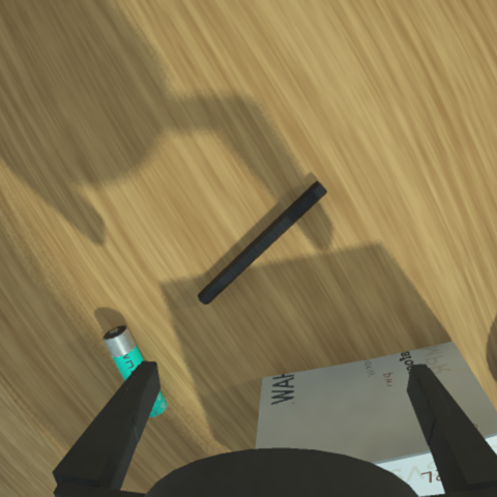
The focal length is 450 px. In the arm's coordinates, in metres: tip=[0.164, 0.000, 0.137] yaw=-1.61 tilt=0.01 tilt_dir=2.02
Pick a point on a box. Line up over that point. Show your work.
Box: pixel (373, 412)
Going straight down, the gripper lands at: (285, 314)
Gap right in the image ≈ 0.038 m
Gap up in the image ≈ -0.026 m
Image right, in the arm's axes = (cos(yaw), sin(yaw)) = (cos(-1.61), sin(-1.61)) = (-0.039, -0.999)
Image up, in the arm's axes = (-sin(yaw), cos(yaw)) = (0.999, -0.039)
Move = gap right × image right + gap up × image up = 0.038 × (-0.039, -0.999) + (-0.026) × (0.999, -0.039) = (-0.027, -0.037) m
New position = tip + move = (0.164, 0.000) + (-0.027, -0.037) = (0.137, -0.037) m
Length of the move = √((-0.027)² + (-0.037)²) = 0.046 m
Lined up before moving (within 0.02 m)? 0.046 ≥ 0.02, so no
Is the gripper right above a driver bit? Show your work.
Driver bit: pixel (262, 242)
Going straight down, the gripper lands at: (285, 314)
Gap right in the image ≈ -0.010 m
Gap up in the image ≈ 0.038 m
Image right, in the arm's axes = (cos(yaw), sin(yaw)) = (cos(-1.61), sin(-1.61)) = (-0.039, -0.999)
Image up, in the arm's axes = (-sin(yaw), cos(yaw)) = (0.999, -0.039)
Move = gap right × image right + gap up × image up = -0.010 × (-0.039, -0.999) + 0.038 × (0.999, -0.039) = (0.038, 0.009) m
New position = tip + move = (0.164, 0.000) + (0.038, 0.009) = (0.202, 0.009) m
Length of the move = √(0.038² + 0.009²) = 0.039 m
Lined up (within 0.02 m)? 0.039 ≥ 0.02, so no
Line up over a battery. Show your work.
Battery: pixel (128, 358)
Going straight down, the gripper lands at: (285, 314)
Gap right in the image ≈ -0.077 m
Gap up in the image ≈ -0.021 m
Image right, in the arm's axes = (cos(yaw), sin(yaw)) = (cos(-1.61), sin(-1.61)) = (-0.039, -0.999)
Image up, in the arm's axes = (-sin(yaw), cos(yaw)) = (0.999, -0.039)
Move = gap right × image right + gap up × image up = -0.077 × (-0.039, -0.999) + (-0.021) × (0.999, -0.039) = (-0.018, 0.078) m
New position = tip + move = (0.164, 0.000) + (-0.018, 0.078) = (0.146, 0.078) m
Length of the move = √((-0.018)² + 0.078²) = 0.080 m
Lined up before moving (within 0.02 m)? 0.080 ≥ 0.02, so no
